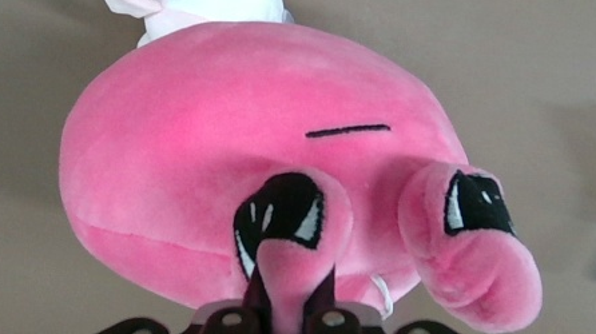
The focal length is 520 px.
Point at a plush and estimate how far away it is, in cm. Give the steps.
Pixel: (235, 148)
Edge pixels: (113, 64), (482, 330)
Size in pixels = sqrt((482 - 113)**2 + (330 - 64)**2) = 455 px
Physical size ~ 16.2 cm
Distance from the camera = focal length * physical size / size in pixels = 520 * 16.2 / 455 = 18.5 cm
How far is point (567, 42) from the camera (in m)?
0.688
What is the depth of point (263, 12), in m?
0.376
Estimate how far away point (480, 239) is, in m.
0.154
